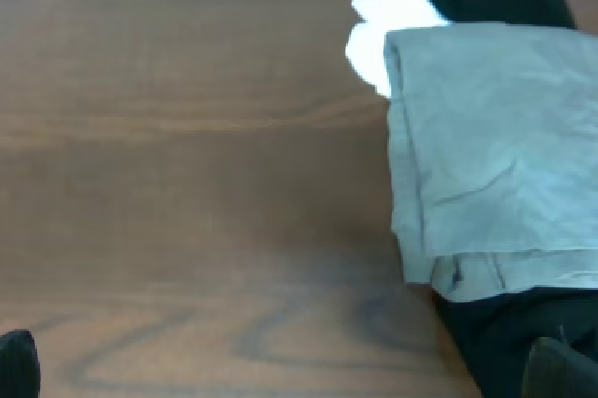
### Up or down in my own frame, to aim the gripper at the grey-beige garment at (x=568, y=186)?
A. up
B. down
B

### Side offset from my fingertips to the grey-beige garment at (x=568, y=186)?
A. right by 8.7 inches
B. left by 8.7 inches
A

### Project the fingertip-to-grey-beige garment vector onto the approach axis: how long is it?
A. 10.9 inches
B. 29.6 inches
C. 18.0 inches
A

